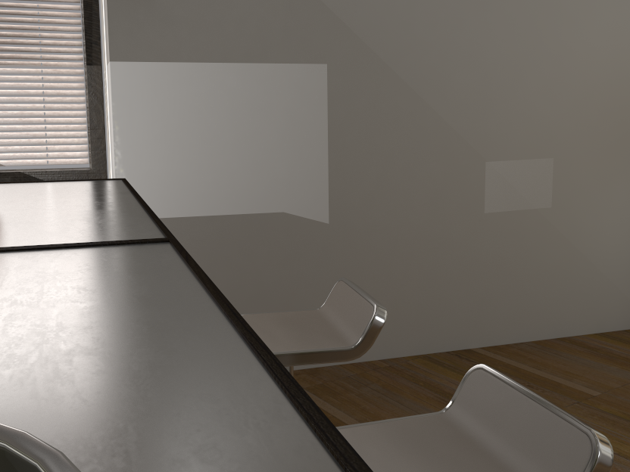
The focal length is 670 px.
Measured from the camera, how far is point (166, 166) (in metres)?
3.29

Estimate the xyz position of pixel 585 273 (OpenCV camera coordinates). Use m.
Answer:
(1.69, 0.23, 4.28)

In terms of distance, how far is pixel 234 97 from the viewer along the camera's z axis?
3.35 m

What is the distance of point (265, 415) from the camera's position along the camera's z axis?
57 cm

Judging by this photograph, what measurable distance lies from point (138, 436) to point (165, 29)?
9.66 ft

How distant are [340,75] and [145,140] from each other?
1.07 metres

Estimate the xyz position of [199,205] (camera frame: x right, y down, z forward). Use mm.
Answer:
(-585, -155, 3378)

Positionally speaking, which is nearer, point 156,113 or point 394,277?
point 156,113

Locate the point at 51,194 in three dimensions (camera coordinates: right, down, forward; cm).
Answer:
(-88, -14, 221)

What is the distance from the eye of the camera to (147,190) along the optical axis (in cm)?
328

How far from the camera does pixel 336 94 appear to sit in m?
3.53

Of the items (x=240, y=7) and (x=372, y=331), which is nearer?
(x=372, y=331)

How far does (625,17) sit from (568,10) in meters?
0.41

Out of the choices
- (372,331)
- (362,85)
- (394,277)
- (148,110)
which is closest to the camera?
(372,331)

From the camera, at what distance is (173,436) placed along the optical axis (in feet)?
1.75

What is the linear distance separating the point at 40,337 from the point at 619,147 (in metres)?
4.12

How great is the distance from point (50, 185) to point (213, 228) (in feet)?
3.49

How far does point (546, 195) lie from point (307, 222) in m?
1.52

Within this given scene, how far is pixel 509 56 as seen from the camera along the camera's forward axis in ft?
12.6

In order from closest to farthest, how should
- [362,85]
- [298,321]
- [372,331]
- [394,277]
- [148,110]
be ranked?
[372,331]
[298,321]
[148,110]
[362,85]
[394,277]

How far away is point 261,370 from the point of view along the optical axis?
67cm

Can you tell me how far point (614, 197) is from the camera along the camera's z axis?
425 centimetres

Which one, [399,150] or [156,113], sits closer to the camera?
[156,113]
